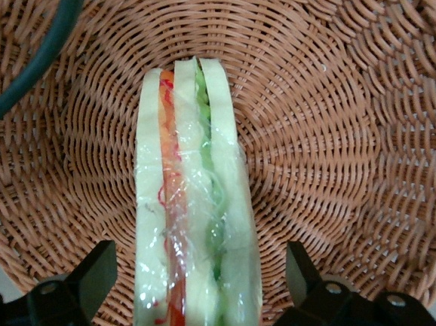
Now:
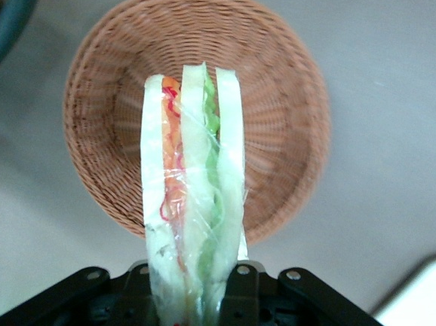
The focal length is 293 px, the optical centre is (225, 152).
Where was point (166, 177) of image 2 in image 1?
moved
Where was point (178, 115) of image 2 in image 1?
moved
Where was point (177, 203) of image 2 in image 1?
moved
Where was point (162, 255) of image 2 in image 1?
moved
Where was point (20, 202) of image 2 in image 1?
out of view
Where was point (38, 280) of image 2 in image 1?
out of view
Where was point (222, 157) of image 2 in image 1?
moved
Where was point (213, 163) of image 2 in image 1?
moved
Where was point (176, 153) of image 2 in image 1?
moved
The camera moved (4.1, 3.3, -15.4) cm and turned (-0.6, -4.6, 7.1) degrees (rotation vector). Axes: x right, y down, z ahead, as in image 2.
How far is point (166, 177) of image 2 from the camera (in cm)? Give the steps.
Same point in image 1: it moved, so can't triangulate
Estimated depth ~ 10.6 cm
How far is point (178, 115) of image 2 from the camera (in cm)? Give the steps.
Same point in image 1: it moved, so can't triangulate
Estimated depth ~ 11.2 cm
